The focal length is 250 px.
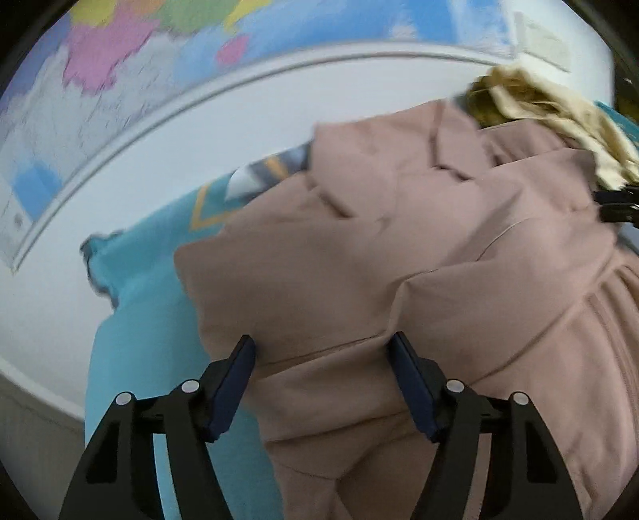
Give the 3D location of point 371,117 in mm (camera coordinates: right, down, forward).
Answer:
(57, -177, 239)

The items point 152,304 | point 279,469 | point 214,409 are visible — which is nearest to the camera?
point 214,409

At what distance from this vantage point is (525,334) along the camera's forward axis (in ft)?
0.288

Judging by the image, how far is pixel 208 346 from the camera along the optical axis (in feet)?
0.410

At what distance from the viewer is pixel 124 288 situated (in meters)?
0.263

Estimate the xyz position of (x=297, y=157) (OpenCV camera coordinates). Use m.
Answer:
(-0.026, -0.123, 0.245)

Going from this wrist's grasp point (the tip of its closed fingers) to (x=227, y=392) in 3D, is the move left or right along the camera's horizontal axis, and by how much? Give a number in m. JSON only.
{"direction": "left", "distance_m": 0.034}

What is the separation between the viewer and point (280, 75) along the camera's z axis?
7.25 inches

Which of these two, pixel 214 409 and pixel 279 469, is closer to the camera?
pixel 214 409

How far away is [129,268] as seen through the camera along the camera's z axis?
253 mm

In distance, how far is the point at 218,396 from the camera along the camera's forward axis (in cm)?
7.1

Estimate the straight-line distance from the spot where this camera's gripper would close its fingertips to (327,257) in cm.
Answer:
4.4

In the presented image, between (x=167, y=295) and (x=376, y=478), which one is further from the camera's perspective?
(x=167, y=295)

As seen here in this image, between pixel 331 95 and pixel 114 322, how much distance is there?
349 millimetres

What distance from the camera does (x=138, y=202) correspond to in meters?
0.222

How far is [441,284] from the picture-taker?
0.359 feet

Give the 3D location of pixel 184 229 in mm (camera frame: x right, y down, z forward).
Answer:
(-159, -50, 252)

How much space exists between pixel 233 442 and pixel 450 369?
0.408 ft

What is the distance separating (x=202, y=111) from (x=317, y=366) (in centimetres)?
24.7

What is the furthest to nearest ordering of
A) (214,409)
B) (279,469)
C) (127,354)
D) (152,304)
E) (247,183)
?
(247,183), (152,304), (127,354), (279,469), (214,409)

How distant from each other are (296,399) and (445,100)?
1.153 feet

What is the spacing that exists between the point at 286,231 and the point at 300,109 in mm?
160

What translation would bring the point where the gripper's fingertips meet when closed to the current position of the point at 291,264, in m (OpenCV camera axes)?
(-0.016, -0.039, 0.005)

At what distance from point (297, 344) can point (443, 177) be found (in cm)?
19.6

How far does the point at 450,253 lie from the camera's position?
14.3cm

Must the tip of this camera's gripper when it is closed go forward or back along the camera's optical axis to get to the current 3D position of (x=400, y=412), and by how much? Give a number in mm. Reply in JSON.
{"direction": "back", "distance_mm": 37}

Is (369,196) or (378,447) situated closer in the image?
(378,447)
